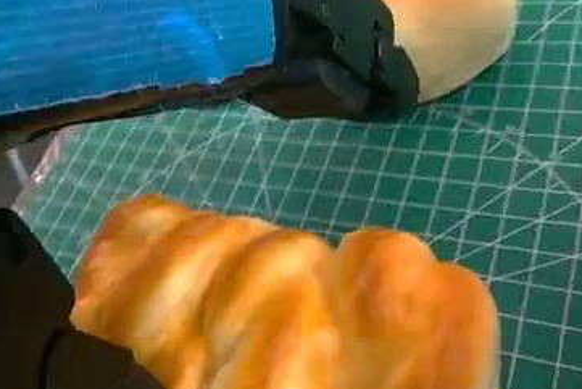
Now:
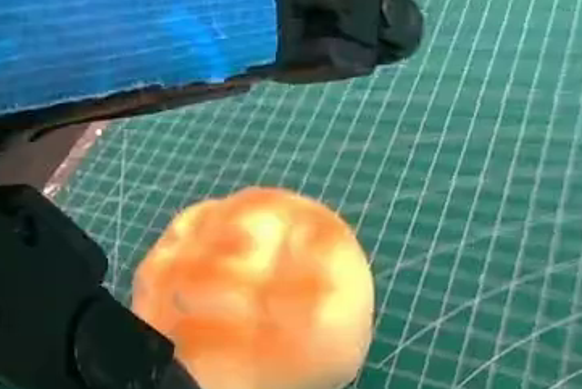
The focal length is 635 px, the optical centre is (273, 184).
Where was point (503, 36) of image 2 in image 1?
out of view
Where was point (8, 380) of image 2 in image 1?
on the gripper
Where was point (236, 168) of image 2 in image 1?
out of view
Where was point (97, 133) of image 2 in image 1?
out of view
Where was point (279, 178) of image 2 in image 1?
out of view
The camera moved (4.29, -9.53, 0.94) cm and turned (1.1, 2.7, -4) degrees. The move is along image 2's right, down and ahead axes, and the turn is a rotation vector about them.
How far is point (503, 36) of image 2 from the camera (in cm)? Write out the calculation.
Match in image 1: out of view, so can't triangulate
Depth by eye: about 27.9 cm
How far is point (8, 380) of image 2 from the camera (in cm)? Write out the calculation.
Match in image 1: it moves with the camera, so can't triangulate
Depth by eye: about 7.9 cm
